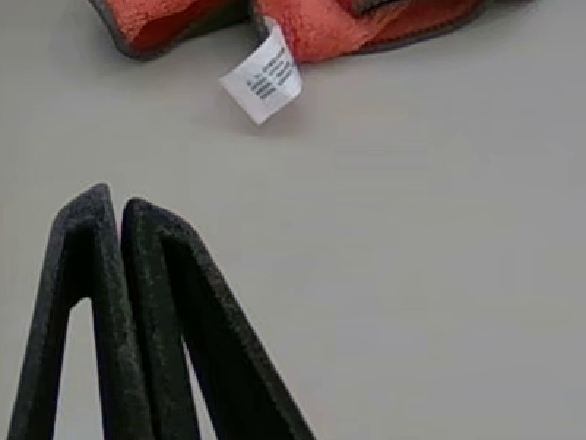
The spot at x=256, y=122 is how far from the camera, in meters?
0.310 meters from the camera.

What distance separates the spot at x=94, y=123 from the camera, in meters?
It's about 0.306 meters away.

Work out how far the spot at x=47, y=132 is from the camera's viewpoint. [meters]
That's 0.301 meters.

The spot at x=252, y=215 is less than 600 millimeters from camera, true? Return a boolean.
True

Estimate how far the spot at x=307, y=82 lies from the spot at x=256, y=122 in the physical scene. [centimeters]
roughly 2.8 centimeters

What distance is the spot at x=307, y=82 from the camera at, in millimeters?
It's 329 millimeters away.

